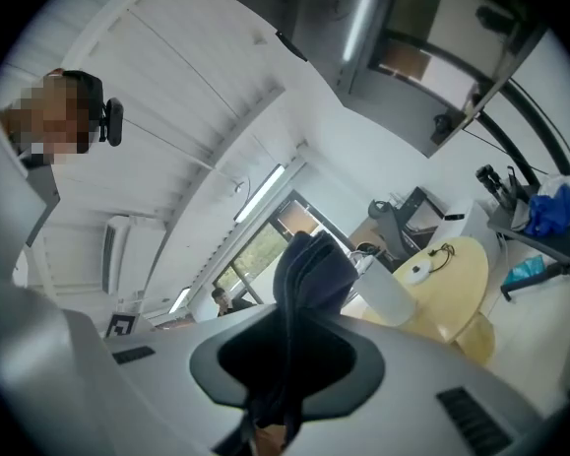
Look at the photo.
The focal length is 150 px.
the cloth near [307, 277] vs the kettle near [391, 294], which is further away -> the kettle
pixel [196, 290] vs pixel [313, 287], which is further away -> pixel [196, 290]
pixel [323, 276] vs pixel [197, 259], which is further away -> pixel [197, 259]
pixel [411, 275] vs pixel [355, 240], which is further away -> pixel [355, 240]
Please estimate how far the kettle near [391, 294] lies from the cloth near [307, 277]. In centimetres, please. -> 46.8 cm
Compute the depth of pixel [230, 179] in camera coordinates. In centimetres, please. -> 205.7 cm
